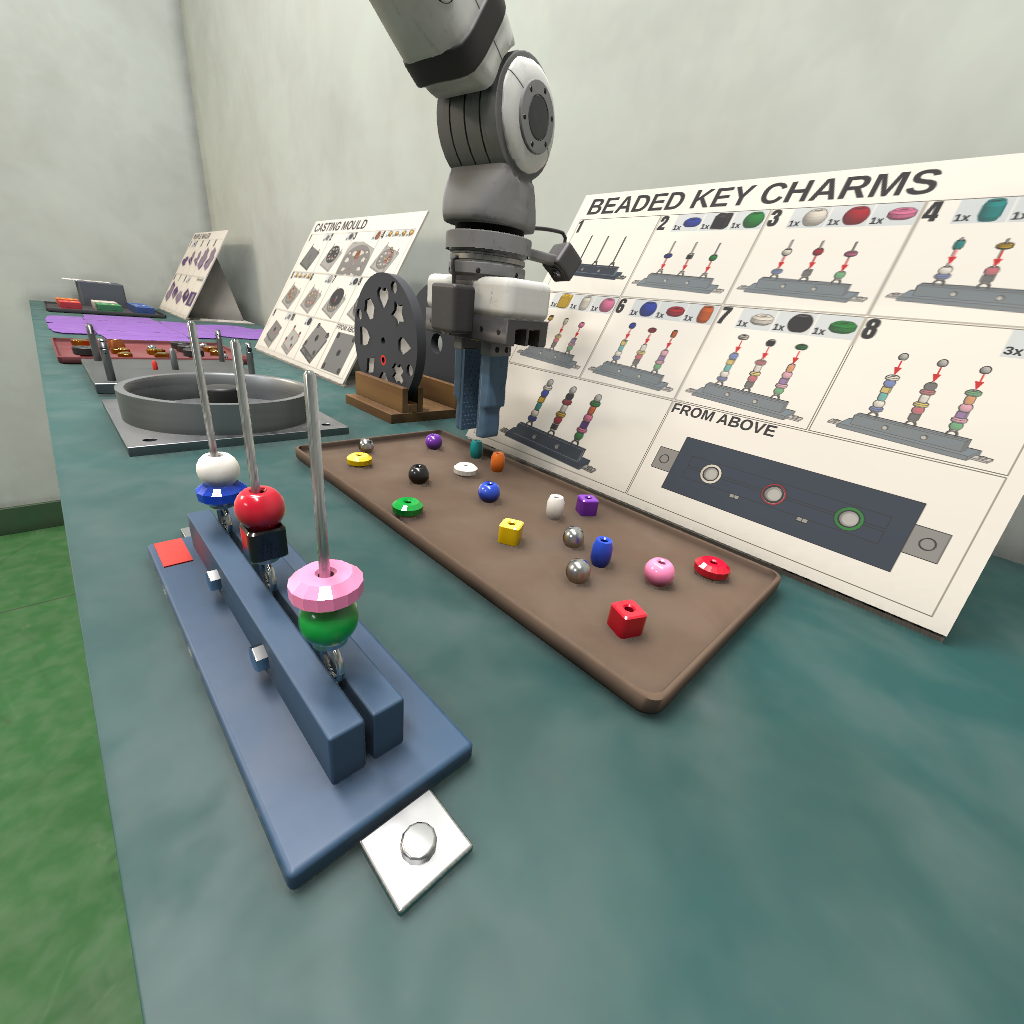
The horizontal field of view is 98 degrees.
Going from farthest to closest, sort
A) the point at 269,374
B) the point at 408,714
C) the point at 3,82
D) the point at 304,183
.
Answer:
the point at 3,82 → the point at 304,183 → the point at 269,374 → the point at 408,714

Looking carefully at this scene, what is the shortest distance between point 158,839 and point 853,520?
0.359 metres

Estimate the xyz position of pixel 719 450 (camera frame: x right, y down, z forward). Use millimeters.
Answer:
(158, -47, 339)

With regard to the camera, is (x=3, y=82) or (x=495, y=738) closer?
(x=495, y=738)

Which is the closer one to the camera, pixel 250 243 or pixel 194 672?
pixel 194 672

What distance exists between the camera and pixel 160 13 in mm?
1394

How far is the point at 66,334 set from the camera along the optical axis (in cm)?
88.0

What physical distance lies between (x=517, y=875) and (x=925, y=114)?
567 millimetres

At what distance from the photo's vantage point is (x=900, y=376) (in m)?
0.286

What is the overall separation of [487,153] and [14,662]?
1.569 metres

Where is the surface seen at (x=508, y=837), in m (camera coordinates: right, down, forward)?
(-0.001, 0.096, 0.131)

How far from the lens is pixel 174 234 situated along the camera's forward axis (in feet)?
5.252

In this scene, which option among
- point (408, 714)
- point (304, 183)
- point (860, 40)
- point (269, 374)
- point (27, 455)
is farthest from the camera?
point (27, 455)

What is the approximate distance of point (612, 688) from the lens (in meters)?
0.184

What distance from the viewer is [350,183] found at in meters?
0.939

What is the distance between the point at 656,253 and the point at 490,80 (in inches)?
8.09

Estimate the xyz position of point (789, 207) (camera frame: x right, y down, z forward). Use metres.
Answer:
(0.224, -0.245, 0.359)

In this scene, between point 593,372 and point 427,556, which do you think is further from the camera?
point 593,372

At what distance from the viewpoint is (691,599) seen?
9.88 inches

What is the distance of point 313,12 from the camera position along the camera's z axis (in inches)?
35.50

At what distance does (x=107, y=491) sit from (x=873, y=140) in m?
0.650

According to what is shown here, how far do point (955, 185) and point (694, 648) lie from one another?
1.186 feet

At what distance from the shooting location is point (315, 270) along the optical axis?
0.883 metres
